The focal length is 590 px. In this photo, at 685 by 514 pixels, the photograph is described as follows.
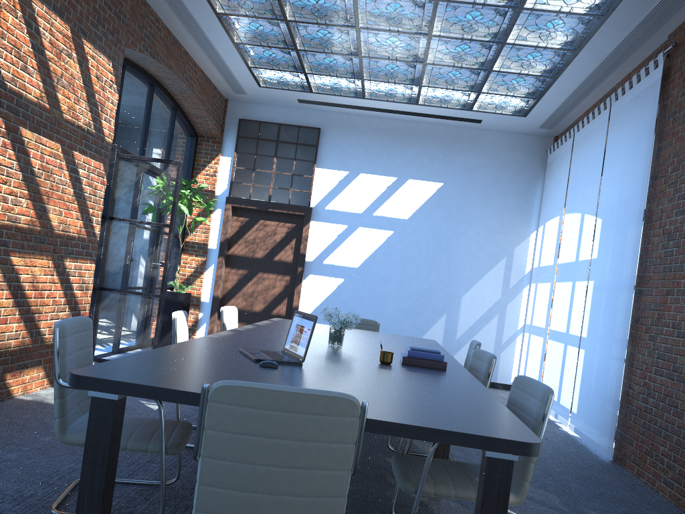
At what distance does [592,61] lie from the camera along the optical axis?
6.34 m

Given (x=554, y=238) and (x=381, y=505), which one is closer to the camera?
(x=381, y=505)

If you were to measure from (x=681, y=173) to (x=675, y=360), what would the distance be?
1.56m

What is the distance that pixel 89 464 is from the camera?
7.57ft

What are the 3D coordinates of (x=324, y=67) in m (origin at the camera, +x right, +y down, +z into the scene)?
(-0.23, -2.73, 7.62)

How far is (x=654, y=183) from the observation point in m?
5.42

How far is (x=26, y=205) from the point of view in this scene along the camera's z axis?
469 cm

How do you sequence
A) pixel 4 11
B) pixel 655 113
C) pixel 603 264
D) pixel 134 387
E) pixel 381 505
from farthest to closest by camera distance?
pixel 603 264, pixel 655 113, pixel 4 11, pixel 381 505, pixel 134 387

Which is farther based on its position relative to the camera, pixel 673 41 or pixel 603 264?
pixel 603 264

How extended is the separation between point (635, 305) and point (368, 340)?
249cm

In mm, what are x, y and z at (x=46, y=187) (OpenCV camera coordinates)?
(-2458, -771, 4922)

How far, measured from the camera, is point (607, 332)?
586cm

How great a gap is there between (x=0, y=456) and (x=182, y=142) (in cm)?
646

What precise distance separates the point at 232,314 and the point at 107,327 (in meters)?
2.00

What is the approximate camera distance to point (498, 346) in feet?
30.3

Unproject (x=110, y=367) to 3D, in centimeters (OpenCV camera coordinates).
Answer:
(-97, 36, 247)

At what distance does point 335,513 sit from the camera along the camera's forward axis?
203 cm

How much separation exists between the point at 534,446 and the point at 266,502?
96 centimetres

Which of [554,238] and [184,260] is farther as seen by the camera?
[184,260]

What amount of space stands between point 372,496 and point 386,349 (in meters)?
1.35

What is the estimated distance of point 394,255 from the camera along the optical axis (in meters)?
9.37

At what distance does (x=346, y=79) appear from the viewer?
796 centimetres

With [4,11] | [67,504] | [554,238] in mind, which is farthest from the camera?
[554,238]
